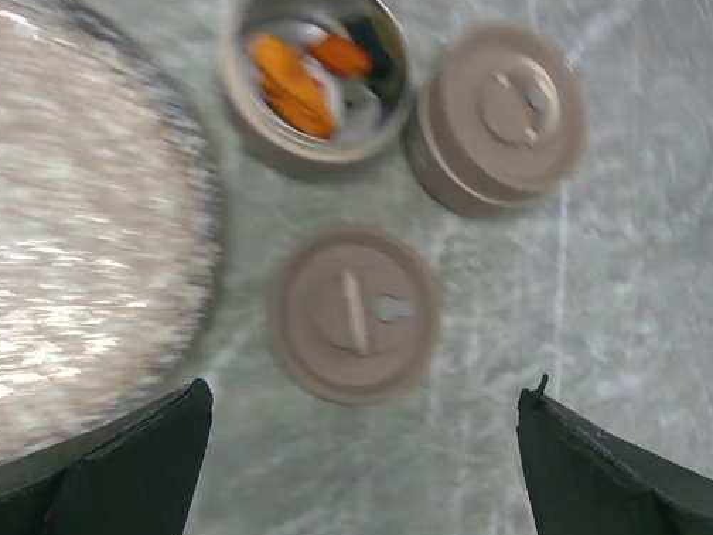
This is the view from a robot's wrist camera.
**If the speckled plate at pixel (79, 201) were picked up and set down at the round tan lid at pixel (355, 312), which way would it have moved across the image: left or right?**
right

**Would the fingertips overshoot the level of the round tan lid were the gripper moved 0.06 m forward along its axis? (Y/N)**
N.

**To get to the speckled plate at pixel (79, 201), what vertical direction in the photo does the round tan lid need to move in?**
up

